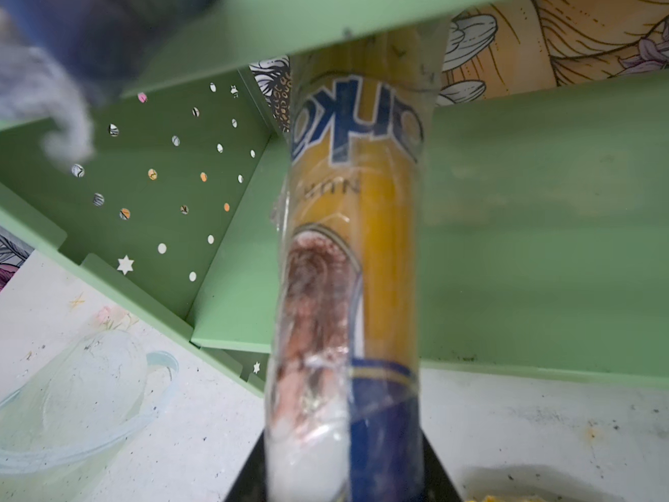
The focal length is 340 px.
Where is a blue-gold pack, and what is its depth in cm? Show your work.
Location: (353, 233)
Edge pixels: (280, 268), (415, 275)
Span in pixels = √((415 − 280)² + (275 − 268)²) = 135 px
Real span ≈ 3.0 cm
Distance from the camera = focal length × real span / span in pixels = 340 × 3.0 / 135 = 7.6 cm
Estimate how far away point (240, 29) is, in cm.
5.9
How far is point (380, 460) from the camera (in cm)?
6.1
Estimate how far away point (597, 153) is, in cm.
20.0
